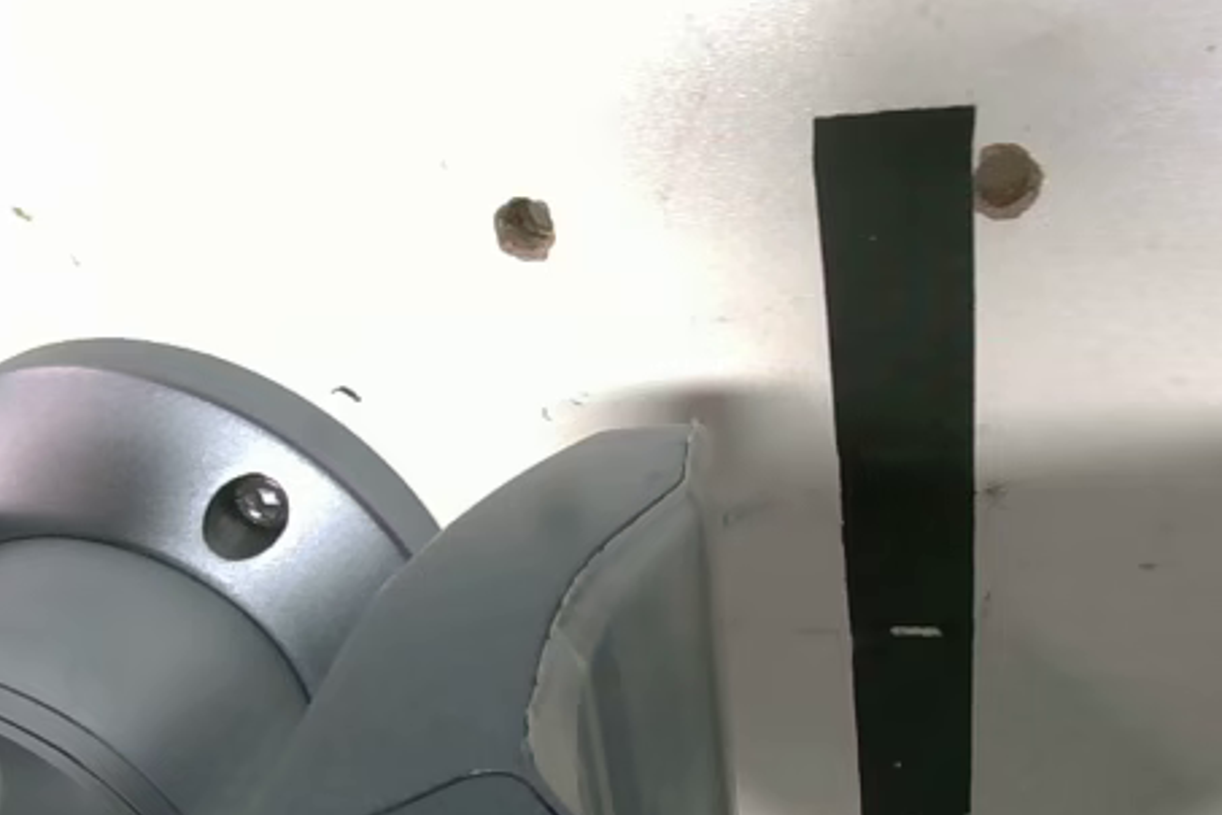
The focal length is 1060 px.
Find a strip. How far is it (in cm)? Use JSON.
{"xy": [902, 481], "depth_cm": 15.8}
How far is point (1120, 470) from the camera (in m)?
0.152
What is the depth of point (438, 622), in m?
0.088
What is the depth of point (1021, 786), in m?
0.187
